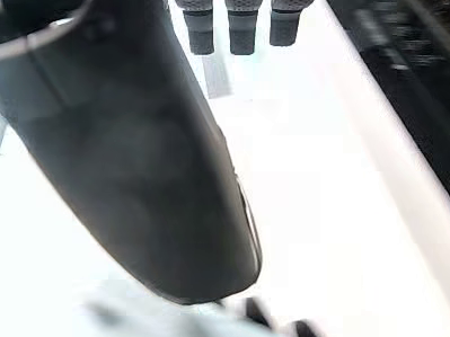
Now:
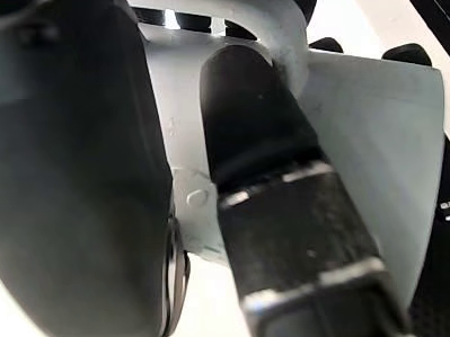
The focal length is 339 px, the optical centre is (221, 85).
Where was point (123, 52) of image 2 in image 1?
on the gripper
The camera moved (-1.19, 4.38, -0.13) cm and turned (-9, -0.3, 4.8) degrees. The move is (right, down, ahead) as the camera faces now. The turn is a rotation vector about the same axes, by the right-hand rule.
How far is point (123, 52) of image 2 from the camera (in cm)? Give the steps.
In image 1: it moves with the camera, so can't triangulate
Depth by eye ≈ 6.0 cm
